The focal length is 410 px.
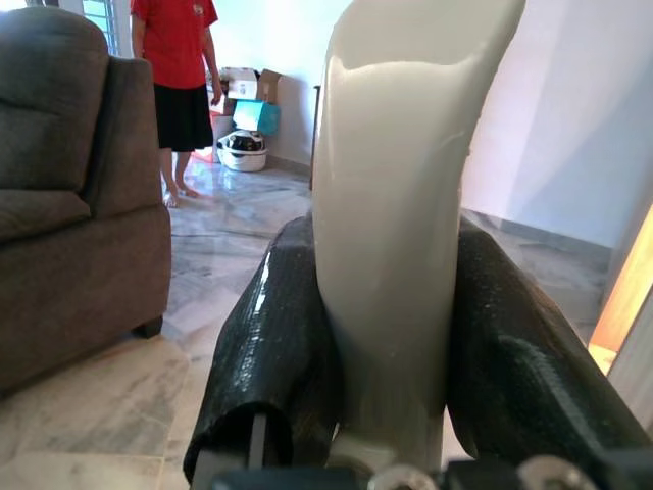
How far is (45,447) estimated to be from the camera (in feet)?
3.038

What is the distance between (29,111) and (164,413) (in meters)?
0.759

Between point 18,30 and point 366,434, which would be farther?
point 18,30

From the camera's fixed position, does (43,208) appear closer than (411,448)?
No

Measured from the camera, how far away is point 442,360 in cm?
6.5

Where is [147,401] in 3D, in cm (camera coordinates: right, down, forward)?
(-45.7, 40.6, 105.9)

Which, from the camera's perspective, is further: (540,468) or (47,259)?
(47,259)

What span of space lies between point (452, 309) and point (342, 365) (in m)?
0.019

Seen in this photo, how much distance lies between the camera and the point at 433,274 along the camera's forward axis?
5.8 centimetres

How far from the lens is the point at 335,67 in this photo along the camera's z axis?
59 millimetres

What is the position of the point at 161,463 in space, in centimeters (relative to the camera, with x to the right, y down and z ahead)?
(-36.4, 48.9, 91.8)

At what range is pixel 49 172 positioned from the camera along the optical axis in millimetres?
897

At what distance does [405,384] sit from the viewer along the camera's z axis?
6.4 cm

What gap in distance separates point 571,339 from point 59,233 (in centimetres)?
104.5

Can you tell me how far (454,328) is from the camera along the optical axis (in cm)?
6.2

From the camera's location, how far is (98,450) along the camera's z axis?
0.929 meters
